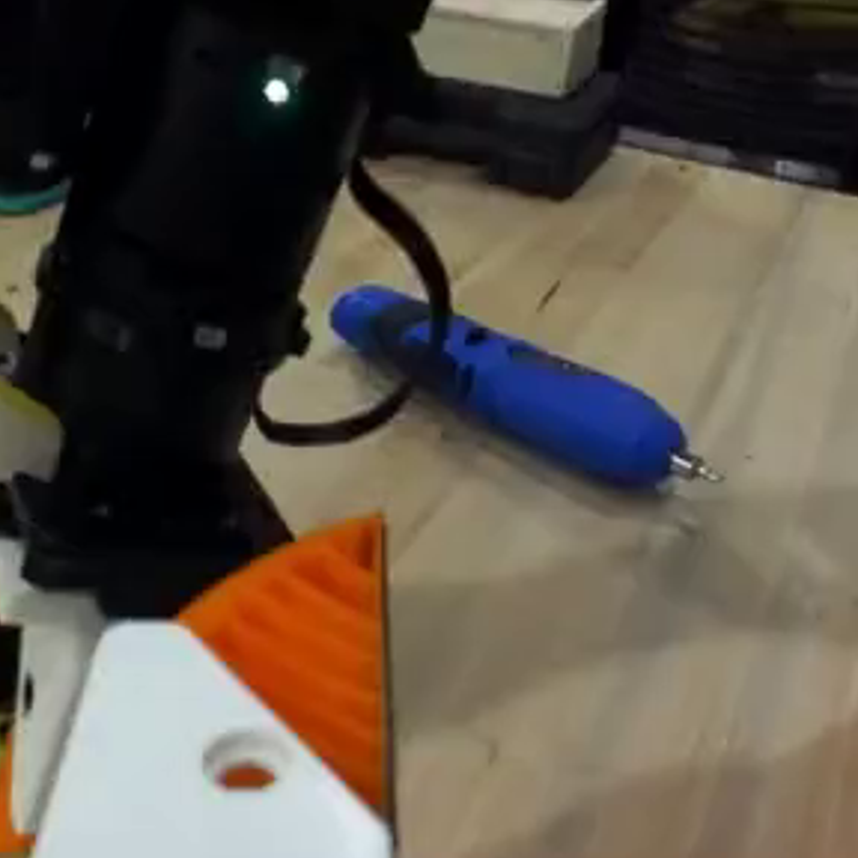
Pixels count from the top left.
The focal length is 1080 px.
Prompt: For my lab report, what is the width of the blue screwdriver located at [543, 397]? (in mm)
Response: 43 millimeters

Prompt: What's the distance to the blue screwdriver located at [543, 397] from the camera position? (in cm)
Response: 50.6 centimeters

